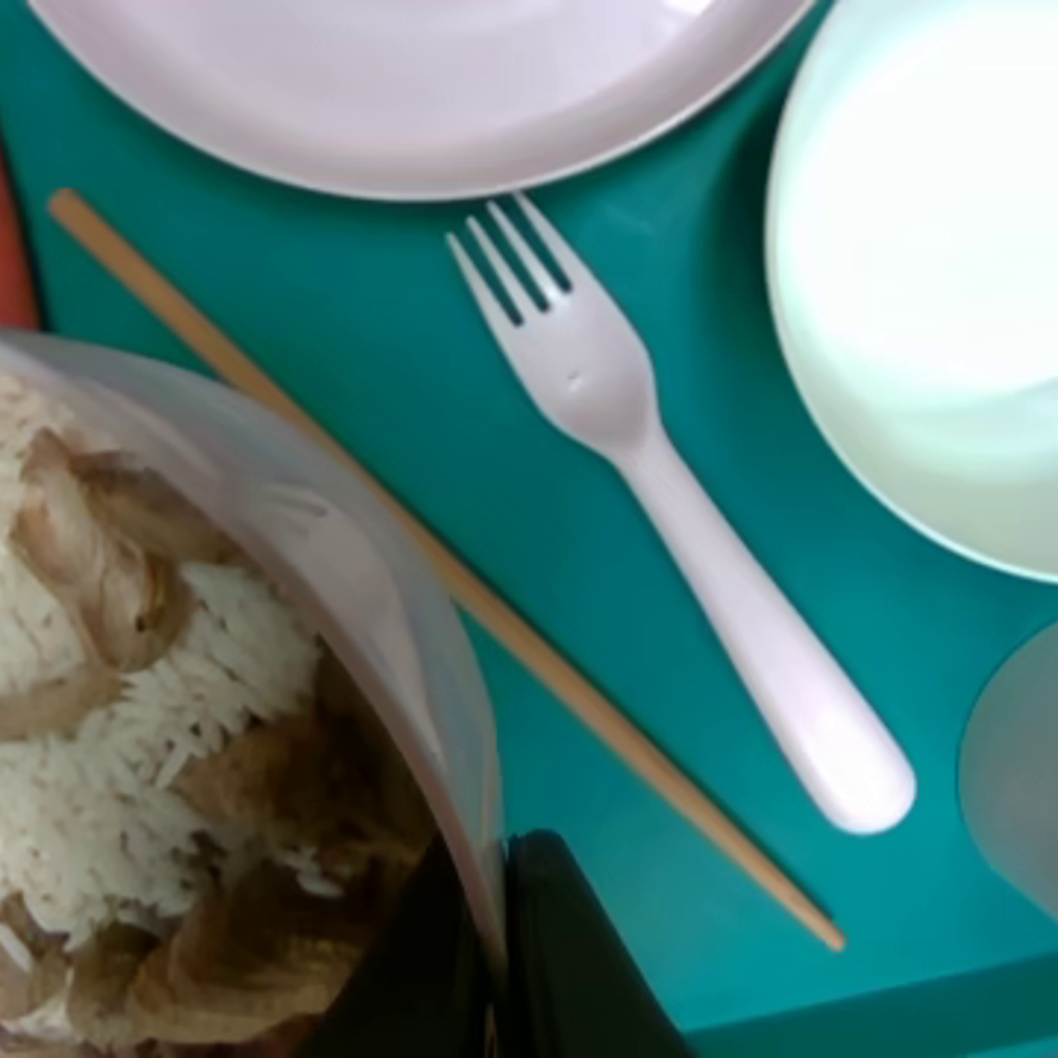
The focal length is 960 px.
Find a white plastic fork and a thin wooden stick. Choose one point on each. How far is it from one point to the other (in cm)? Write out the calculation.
White plastic fork: at (571, 348), depth ≈ 20.2 cm
Thin wooden stick: at (74, 216), depth ≈ 20.4 cm
Difference across the image ≈ 11.1 cm
Depth difference = 20.4 - 20.2 = 0.2 cm
Distance = sqrt(difference across the image^2 + depth difference^2) = sqrt(11.1^2 + 0.2^2) = 11.1 cm
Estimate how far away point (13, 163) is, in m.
0.205
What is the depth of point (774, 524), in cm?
21.0
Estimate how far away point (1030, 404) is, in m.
0.199
